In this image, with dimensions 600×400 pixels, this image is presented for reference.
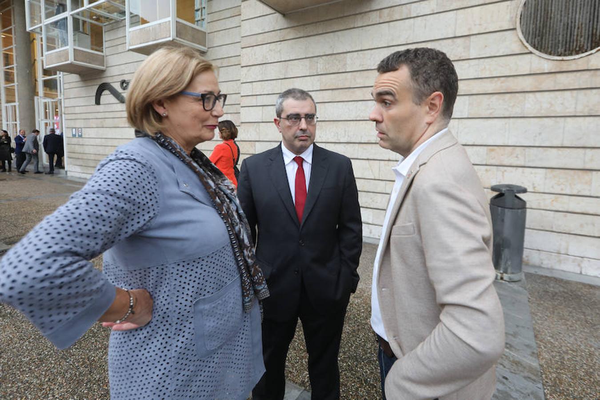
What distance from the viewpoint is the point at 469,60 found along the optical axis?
17.3 ft

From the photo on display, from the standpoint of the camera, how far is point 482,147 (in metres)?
5.30

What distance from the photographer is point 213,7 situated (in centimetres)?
979

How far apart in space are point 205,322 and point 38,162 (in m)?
19.6

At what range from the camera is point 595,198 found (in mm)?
4613

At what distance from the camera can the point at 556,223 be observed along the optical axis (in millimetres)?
4883

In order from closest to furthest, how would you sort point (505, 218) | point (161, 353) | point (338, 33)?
point (161, 353) → point (505, 218) → point (338, 33)

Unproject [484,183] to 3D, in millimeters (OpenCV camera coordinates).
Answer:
(2909, -263, 5352)

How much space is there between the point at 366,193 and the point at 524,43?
3.30 m

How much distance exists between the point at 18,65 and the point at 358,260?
76.1ft

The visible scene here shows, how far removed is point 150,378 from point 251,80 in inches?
286

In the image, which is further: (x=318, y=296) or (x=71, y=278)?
(x=318, y=296)

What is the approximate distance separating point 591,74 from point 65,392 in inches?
263

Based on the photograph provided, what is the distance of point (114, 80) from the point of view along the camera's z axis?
12.8 meters

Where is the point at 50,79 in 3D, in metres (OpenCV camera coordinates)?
(-12.50, -6.03, 16.98)

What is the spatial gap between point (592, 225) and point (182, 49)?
566 centimetres

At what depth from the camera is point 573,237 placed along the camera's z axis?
4793mm

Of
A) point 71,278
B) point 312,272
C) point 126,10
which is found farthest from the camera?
point 126,10

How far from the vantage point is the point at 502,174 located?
517 centimetres

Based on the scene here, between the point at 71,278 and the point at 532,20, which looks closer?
the point at 71,278

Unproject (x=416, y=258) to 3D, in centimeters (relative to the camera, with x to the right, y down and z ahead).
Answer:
(38, 19, 111)

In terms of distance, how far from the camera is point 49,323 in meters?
0.86

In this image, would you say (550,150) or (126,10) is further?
(126,10)
